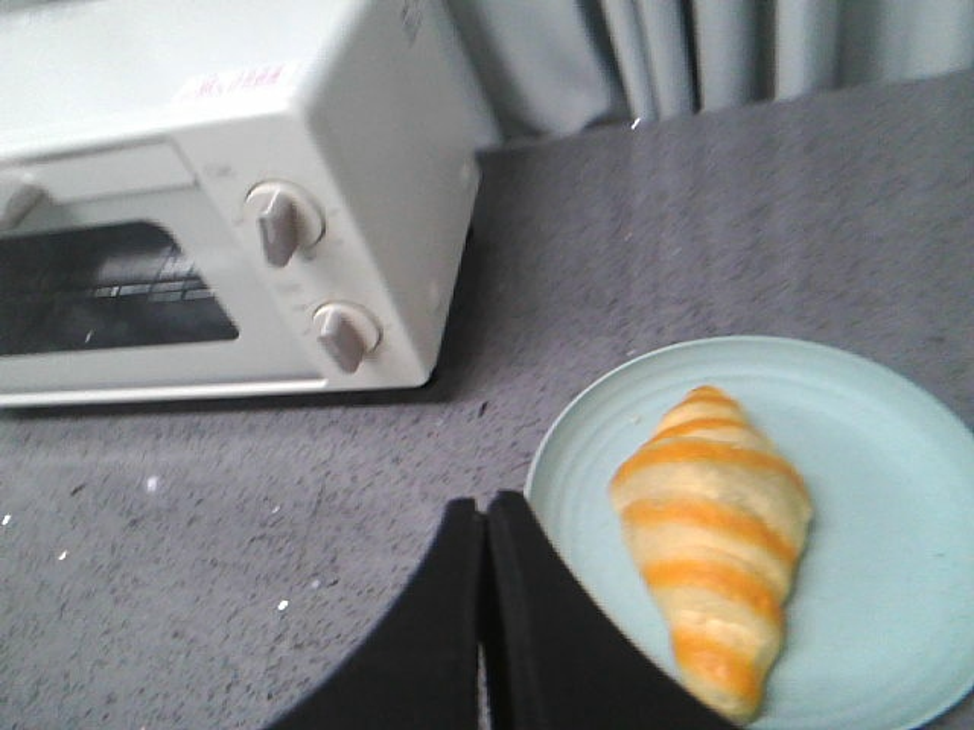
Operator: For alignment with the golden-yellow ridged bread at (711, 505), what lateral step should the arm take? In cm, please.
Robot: My estimate is 9 centimetres right.
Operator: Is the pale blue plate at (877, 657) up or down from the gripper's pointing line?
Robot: It's down in the gripper's frame.
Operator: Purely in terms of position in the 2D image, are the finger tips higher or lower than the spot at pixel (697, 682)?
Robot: The finger tips are higher in the 2D image.
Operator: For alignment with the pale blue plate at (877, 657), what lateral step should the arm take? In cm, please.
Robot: My estimate is 15 centimetres right.
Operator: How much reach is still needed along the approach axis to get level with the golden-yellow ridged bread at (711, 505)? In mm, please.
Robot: 163 millimetres.
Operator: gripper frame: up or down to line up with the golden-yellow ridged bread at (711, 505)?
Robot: It's down.
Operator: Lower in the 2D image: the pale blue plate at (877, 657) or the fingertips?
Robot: In the 2D image, the pale blue plate at (877, 657) appears lower than the fingertips.
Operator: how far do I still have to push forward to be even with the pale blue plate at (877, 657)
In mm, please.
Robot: 130 millimetres from the fingertips.
